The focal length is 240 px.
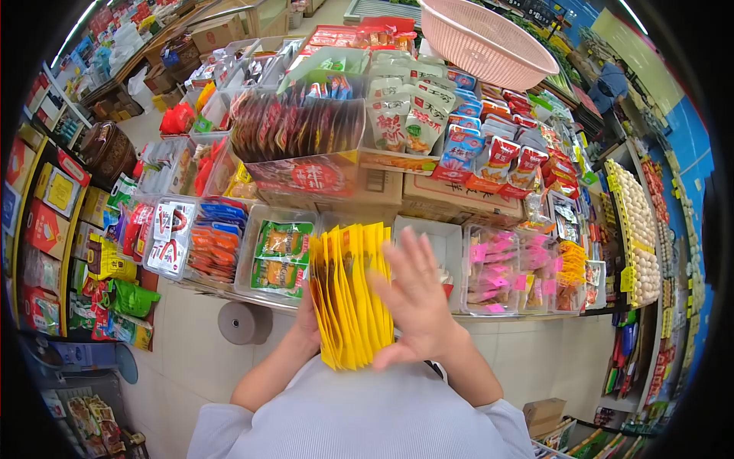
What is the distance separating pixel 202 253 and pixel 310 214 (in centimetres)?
26.0

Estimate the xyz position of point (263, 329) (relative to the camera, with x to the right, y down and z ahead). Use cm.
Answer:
(-50.0, 49.1, 104.1)

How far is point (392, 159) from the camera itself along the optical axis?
398 mm

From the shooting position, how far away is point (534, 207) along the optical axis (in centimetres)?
50.1

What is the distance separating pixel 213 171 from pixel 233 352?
100.8 centimetres

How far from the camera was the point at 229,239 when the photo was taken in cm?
43.1

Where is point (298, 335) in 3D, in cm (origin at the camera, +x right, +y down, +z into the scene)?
(-10.2, 16.7, 34.4)

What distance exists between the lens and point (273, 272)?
1.641ft

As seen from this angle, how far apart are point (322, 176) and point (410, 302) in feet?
0.76

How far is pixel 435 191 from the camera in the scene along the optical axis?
43.0cm

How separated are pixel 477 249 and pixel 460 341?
0.816ft

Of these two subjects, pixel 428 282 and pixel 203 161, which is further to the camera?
pixel 203 161

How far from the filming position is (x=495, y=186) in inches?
15.93

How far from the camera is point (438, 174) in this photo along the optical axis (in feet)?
1.39

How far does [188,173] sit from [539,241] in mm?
1022

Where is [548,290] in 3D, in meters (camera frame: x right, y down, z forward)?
(0.495, 0.155, 0.467)

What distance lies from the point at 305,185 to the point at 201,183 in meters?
0.30

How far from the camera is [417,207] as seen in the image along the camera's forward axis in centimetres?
47.5

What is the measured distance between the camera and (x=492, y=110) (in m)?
0.36
